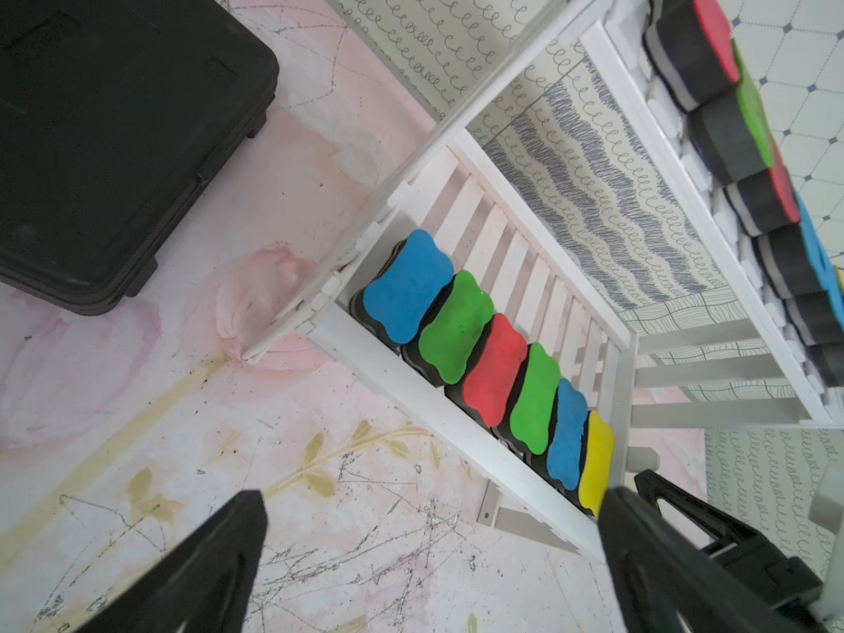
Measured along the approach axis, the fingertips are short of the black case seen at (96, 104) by 18.0 centimeters.
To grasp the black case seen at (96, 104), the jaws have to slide left.
